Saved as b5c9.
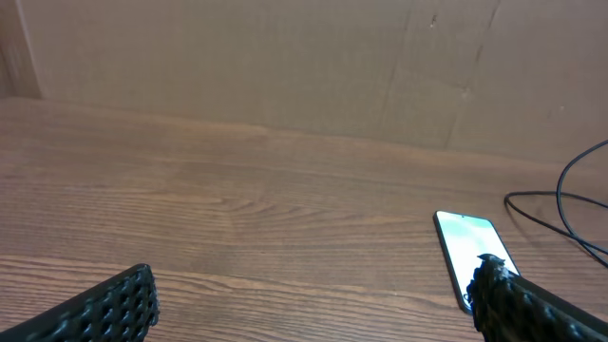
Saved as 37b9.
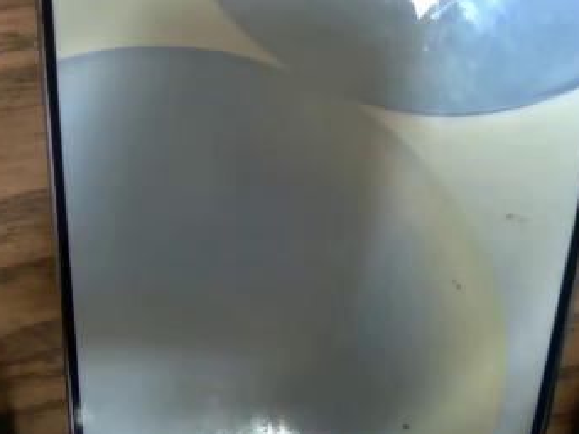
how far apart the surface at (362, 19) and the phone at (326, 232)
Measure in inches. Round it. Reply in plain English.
I'd say 1 inch.

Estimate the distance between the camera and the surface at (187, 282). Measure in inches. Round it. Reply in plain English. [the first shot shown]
I'd estimate 11 inches.

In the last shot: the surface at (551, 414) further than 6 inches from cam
no

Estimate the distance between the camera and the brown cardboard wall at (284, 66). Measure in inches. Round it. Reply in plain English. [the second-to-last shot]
22 inches, roughly.

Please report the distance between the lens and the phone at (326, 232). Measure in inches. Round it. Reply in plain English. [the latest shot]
The depth is 3 inches.

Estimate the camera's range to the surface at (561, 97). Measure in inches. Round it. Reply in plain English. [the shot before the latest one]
Its depth is about 23 inches.

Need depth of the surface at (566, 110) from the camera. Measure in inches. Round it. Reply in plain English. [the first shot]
23 inches from the camera.

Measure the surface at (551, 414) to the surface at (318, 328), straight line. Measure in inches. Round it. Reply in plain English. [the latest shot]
My estimate is 2 inches.

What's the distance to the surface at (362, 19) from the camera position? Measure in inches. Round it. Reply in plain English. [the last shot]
3 inches from the camera.

